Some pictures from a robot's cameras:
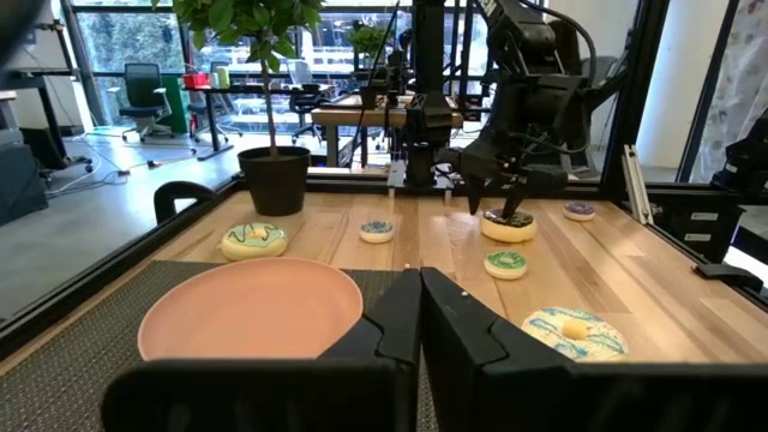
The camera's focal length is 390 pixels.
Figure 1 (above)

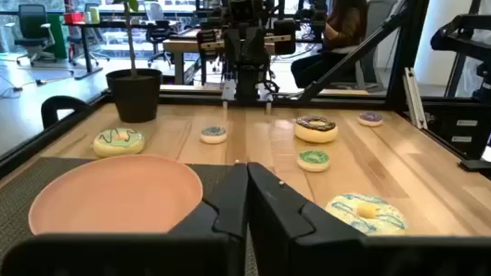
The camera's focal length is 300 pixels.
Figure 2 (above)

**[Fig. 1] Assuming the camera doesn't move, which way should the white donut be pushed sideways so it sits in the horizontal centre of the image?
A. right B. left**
B. left

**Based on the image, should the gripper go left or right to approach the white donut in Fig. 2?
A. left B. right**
B. right

